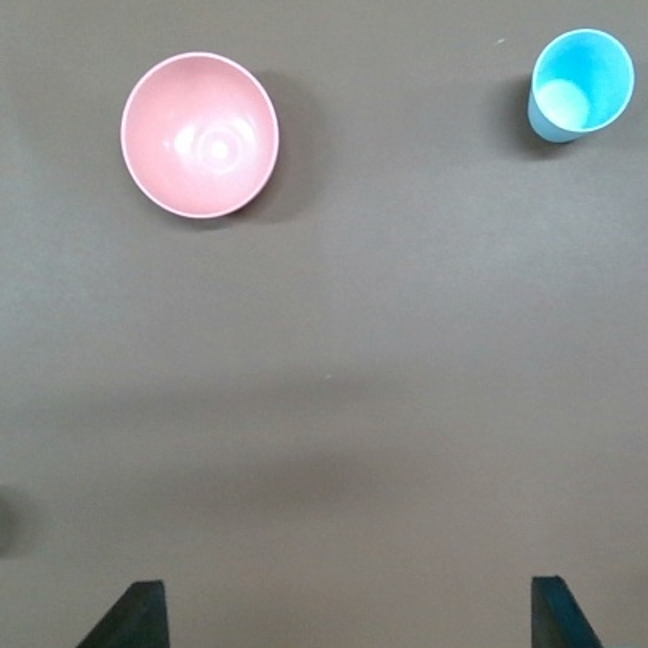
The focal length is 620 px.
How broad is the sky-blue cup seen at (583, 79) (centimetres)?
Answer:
8.7
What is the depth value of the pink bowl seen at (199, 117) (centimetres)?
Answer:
56.1
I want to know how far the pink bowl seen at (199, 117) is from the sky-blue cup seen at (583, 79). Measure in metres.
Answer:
0.344
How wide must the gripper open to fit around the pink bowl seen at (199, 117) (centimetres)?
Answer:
13.6
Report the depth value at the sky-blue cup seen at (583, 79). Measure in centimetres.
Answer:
53.7
